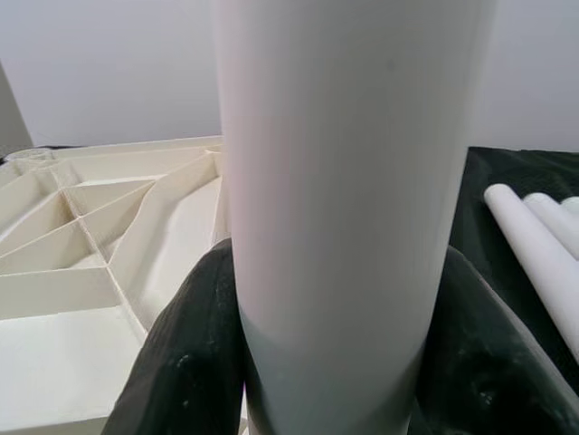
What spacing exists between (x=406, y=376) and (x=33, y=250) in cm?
30.4

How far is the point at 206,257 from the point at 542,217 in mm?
370

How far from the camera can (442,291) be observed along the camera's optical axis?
0.208 ft

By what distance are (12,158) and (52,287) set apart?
12.03 inches

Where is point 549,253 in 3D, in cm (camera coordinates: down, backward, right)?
(3.2, -28.0, 20.0)

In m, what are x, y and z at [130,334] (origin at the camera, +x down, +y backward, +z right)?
(0.073, -0.216, -0.095)

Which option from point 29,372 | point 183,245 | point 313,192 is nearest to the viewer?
point 313,192

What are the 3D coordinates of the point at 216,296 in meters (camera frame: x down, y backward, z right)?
(0.014, -0.062, -0.012)

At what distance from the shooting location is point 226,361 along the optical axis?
0.06m

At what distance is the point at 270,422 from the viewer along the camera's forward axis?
0.218 ft

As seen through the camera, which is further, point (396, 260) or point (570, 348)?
point (570, 348)

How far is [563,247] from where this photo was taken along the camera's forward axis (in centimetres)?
28.8

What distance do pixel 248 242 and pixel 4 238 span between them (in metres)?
0.32

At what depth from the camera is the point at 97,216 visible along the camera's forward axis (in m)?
0.33

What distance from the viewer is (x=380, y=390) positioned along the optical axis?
6.1cm

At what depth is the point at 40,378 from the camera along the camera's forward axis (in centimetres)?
19.4

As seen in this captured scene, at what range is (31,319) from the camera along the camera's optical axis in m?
0.23

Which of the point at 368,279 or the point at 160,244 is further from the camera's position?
the point at 160,244

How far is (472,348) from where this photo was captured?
0.179 feet

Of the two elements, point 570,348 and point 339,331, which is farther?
point 570,348

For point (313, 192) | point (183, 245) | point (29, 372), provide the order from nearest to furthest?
point (313, 192) → point (29, 372) → point (183, 245)

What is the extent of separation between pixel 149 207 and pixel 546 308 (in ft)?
1.08

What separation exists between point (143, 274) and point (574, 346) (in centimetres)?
27.9
